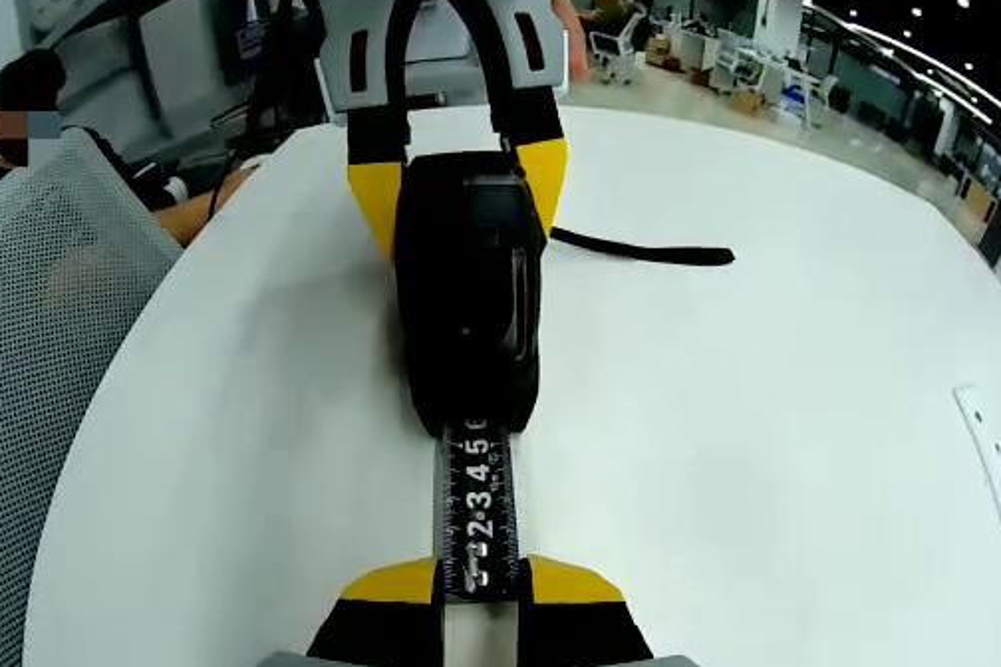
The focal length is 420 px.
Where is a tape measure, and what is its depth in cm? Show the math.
Location: (475, 513)
Edge pixels: (441, 510), (513, 510)
Apparent size = 513 - 441 = 72 px
Actual size ≈ 2.3 cm
Distance from the camera = focal length * actual size / apparent size = 420 * 2.3 / 72 = 13.4 cm
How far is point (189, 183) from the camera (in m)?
1.047
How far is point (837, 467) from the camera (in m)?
0.142
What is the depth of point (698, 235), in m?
0.259
